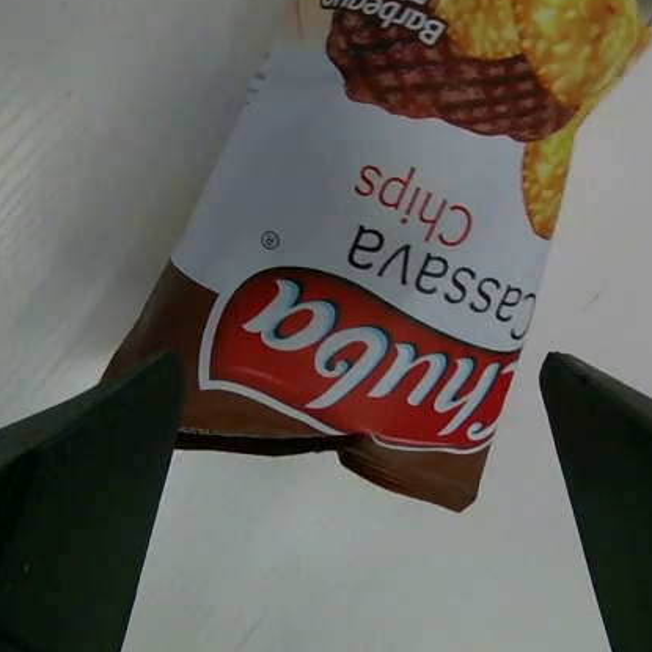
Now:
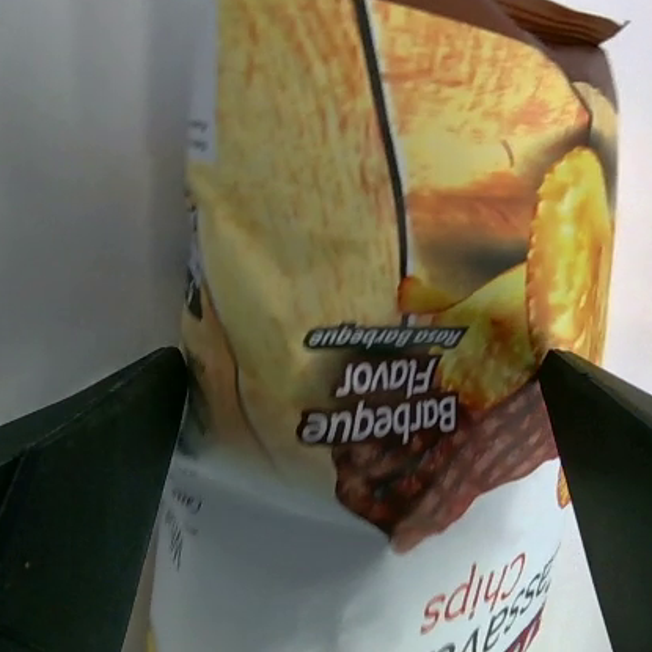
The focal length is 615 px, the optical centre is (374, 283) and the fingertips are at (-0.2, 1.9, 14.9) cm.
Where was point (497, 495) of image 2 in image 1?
[455, 134]
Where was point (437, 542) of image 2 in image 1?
[384, 118]
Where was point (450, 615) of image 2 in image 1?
[383, 199]
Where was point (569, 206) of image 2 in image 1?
out of view
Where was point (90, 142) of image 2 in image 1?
out of view
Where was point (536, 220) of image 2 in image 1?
out of view
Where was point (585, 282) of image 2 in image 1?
[575, 0]
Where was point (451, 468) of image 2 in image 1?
[416, 72]
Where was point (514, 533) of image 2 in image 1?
[463, 183]
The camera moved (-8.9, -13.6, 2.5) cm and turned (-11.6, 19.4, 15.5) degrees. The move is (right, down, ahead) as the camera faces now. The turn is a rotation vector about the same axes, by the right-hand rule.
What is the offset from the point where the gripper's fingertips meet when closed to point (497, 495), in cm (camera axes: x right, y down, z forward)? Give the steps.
In image 1: (455, 134)
Lens distortion: small
Corrected for the turn = (455, 134) rotated by (11.6, -19.4, -15.5) degrees = (178, -1)
Shift in y = -1 - 495 = -496 px
Pixels from centre = -1 - 283 = -284 px
Depth = (focal length * move down - pixels from centre * move ahead) / shift = (615 * (-13.6) - (-284) * 2.5) / (-496) = (-8364 - (-710)) / (-496) = -7654 / (-496) = 15.4 cm
Right of the camera = (x - centre x) * depth / focal length = (497 - 374) * 15.4 / 615 = 3.1 cm
Down from the camera = (y - centre y) * depth / focal length = (495 - 283) * 15.4 / 615 = 5.3 cm
From the fingertips = (right, down, depth) - fingertips = (3.1, 5.3, 15.4) - (-0.2, 1.9, 14.9) = (3.3, 3.4, 0.5) cm
Would the fingertips close on that exact spot? no
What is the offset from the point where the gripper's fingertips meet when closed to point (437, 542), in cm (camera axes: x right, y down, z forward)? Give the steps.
In image 1: (384, 118)
Lens distortion: small
Corrected for the turn = (384, 118) rotated by (11.6, -19.4, -15.5) degrees = (90, -7)
Shift in y = -7 - 542 = -549 px
Pixels from centre = -7 - 283 = -290 px
Depth = (focal length * move down - pixels from centre * move ahead) / shift = (615 * (-13.6) - (-290) * 2.5) / (-549) = (-8364 - (-725)) / (-549) = -7639 / (-549) = 13.9 cm
Right of the camera = (x - centre x) * depth / focal length = (437 - 374) * 13.9 / 615 = 1.4 cm
Down from the camera = (y - centre y) * depth / focal length = (542 - 283) * 13.9 / 615 = 5.9 cm
From the fingertips = (right, down, depth) - fingertips = (1.4, 5.9, 13.9) - (-0.2, 1.9, 14.9) = (1.6, 4.0, -1.0) cm
Would the fingertips close on that exact spot? maybe
